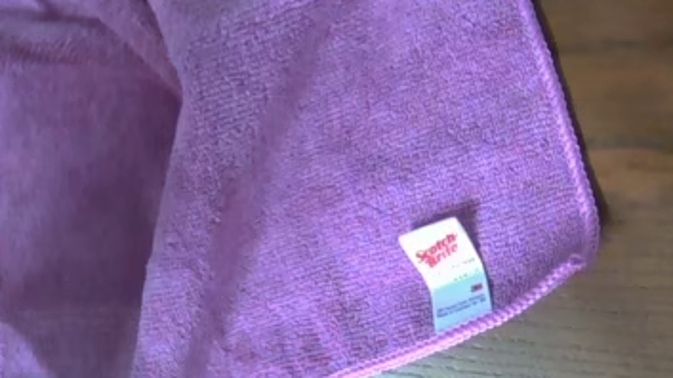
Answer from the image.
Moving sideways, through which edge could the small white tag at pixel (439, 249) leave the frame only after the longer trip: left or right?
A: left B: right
A
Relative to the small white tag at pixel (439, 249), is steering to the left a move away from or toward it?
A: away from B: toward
A
